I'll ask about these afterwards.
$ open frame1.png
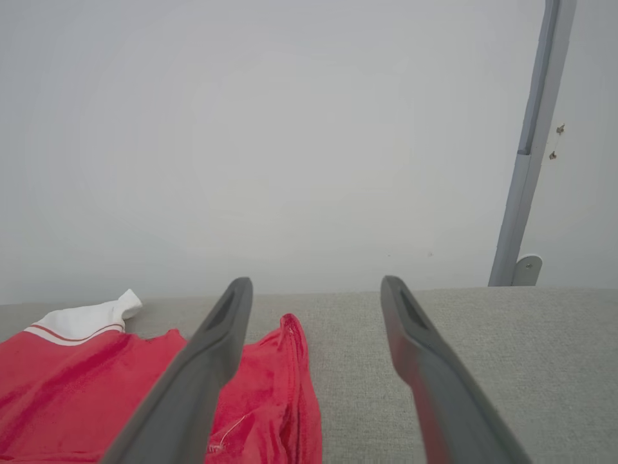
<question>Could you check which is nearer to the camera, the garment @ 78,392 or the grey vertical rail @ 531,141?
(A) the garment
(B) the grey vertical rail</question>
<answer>A</answer>
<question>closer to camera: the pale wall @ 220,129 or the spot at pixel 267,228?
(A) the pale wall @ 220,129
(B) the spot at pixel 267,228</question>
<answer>A</answer>
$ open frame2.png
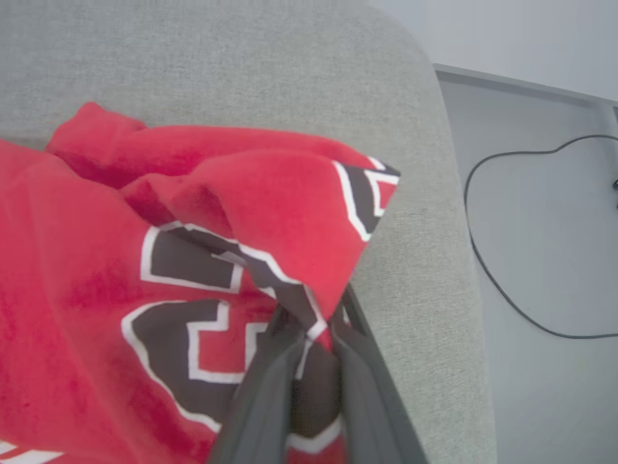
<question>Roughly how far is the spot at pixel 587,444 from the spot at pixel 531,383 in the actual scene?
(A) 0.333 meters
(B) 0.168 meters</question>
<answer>B</answer>
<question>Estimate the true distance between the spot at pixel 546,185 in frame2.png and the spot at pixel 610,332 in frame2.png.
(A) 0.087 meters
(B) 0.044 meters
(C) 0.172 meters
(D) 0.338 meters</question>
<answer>D</answer>
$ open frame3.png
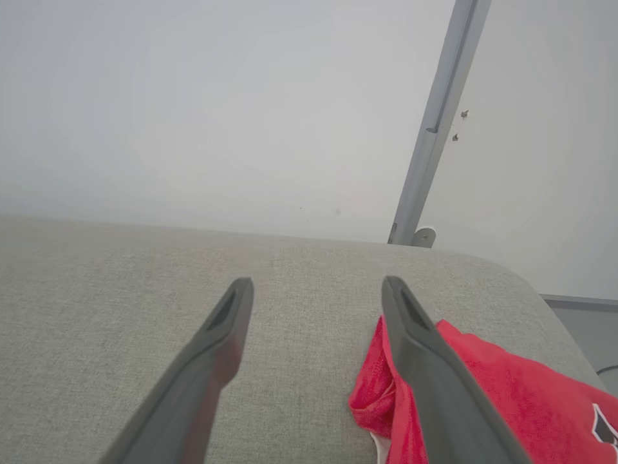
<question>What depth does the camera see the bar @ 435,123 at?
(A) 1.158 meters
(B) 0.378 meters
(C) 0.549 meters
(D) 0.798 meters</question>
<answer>C</answer>
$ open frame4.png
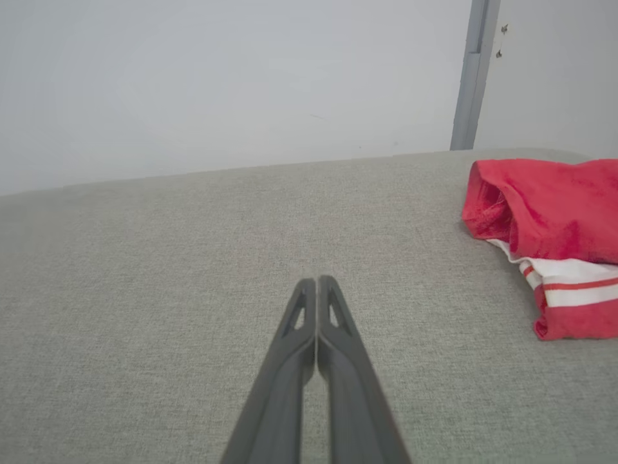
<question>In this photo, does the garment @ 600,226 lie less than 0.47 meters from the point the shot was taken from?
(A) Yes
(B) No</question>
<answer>A</answer>
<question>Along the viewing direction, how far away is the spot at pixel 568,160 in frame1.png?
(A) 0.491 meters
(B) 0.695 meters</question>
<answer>A</answer>
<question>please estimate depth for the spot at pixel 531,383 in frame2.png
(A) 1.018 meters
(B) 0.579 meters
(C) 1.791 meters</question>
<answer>B</answer>
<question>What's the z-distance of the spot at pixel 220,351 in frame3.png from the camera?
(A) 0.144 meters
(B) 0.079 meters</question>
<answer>B</answer>
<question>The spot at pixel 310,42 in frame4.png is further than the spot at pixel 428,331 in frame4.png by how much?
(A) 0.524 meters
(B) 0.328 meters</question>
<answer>B</answer>
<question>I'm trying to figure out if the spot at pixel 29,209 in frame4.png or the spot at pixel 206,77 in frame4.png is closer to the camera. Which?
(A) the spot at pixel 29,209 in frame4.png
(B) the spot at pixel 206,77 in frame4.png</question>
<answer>A</answer>
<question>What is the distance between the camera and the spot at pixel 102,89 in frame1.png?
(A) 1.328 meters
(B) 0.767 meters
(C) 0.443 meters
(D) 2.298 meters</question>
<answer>C</answer>
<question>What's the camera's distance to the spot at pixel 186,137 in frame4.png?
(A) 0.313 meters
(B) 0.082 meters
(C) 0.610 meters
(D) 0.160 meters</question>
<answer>C</answer>
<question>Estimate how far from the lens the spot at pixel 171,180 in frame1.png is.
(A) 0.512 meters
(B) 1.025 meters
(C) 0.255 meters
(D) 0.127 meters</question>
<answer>A</answer>
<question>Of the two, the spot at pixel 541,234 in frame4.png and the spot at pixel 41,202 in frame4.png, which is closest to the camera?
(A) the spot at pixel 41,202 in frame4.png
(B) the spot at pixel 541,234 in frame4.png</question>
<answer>B</answer>
